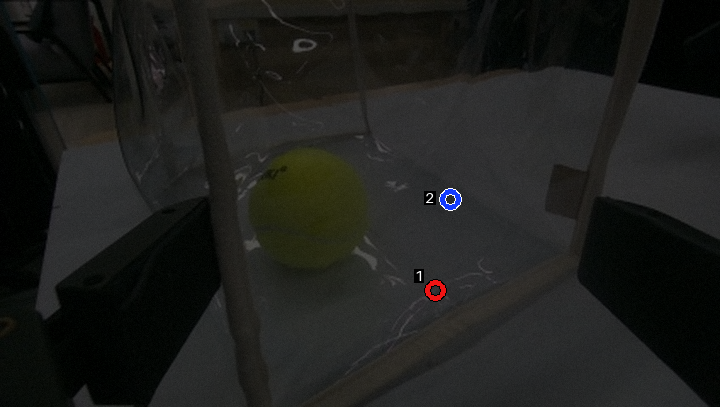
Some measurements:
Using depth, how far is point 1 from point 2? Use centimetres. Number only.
10.3

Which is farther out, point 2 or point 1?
point 2

